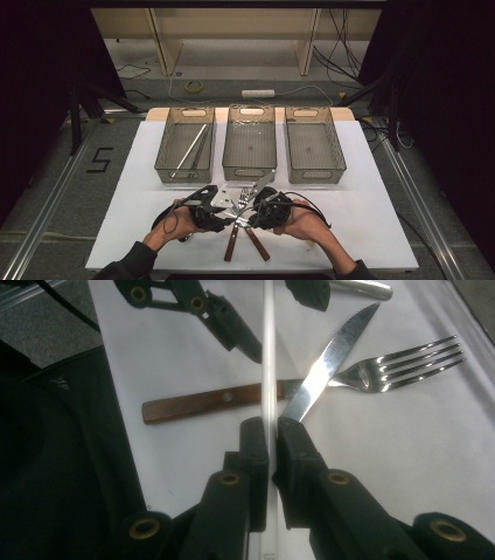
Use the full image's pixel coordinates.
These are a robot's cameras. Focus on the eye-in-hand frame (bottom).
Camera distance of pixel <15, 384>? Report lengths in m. Around 0.260 m.
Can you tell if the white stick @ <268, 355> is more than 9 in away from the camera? No.
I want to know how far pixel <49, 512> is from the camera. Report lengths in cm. Around 20.2 cm.
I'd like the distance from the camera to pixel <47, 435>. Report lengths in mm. Around 229 mm.
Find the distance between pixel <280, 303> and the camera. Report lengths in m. Around 0.189 m.
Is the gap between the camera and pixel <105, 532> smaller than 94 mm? No.
